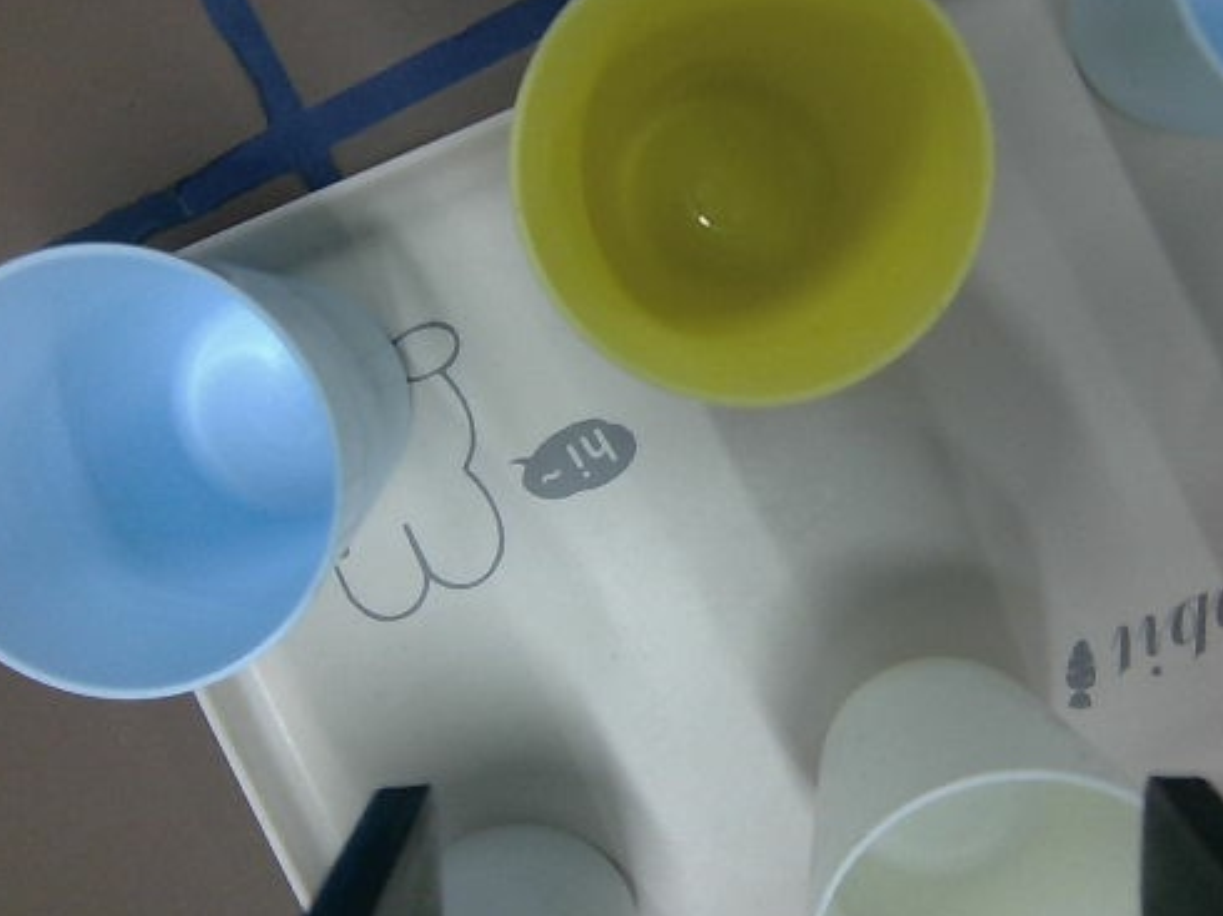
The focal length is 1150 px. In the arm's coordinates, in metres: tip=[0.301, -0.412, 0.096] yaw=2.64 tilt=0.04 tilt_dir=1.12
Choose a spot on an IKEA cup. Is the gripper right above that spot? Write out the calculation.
IKEA cup: pixel (141, 438)
Spot straight below the gripper: (748, 586)
Offset right in the image ≈ -0.125 m
Offset up in the image ≈ 0.038 m
Image right, in the arm's axes = (cos(yaw), sin(yaw)) = (cos(2.64), sin(2.64)) = (-0.877, 0.481)
Image up, in the arm's axes = (-sin(yaw), cos(yaw)) = (-0.481, -0.877)
Move = offset right · image right + offset up · image up = -0.125 · (-0.877, 0.481) + 0.038 · (-0.481, -0.877) = (0.091, -0.093) m
Goal = tip + move = (0.301, -0.412) + (0.091, -0.093) = (0.392, -0.505) m
Distance to move = √(0.091² + (-0.093)²) = 0.130 m
Lined up (within 0.02 m)? 0.130 ≥ 0.02, so no
